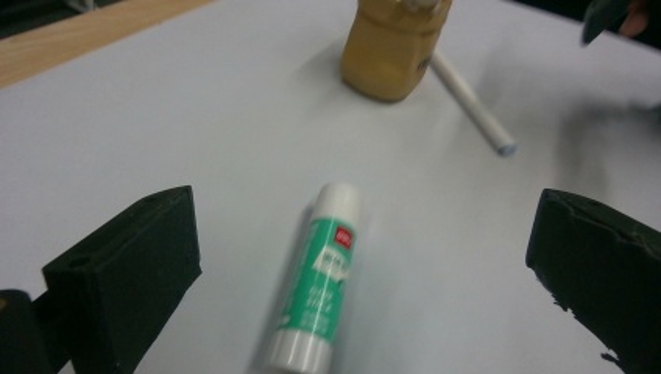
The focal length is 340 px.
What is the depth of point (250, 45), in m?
0.311
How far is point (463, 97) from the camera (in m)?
0.295
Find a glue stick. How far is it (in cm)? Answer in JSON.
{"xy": [304, 337], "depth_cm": 12.8}
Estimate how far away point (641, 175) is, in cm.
27.2
